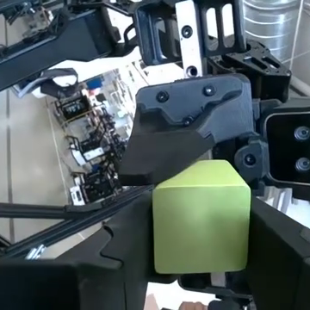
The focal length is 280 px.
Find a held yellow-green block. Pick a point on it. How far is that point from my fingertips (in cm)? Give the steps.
Where the fingertips would meet: at (197, 206), depth ≈ 11.0 cm
Held yellow-green block: at (202, 214), depth ≈ 8.6 cm
Ahead = object depth - fingertip depth = 8.6 - 11.0 = -2.4 cm
Right of the fingertips ≈ -0.1 cm
Down from the fingertips ≈ -0.1 cm
Straight-line distance = √(ahead² + right² + down²) = √((-2.4)² + (-0.1)² + (-0.1)²) = 2.4 cm
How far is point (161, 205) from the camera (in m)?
0.09
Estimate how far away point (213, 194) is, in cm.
8.5
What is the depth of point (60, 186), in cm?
336.6
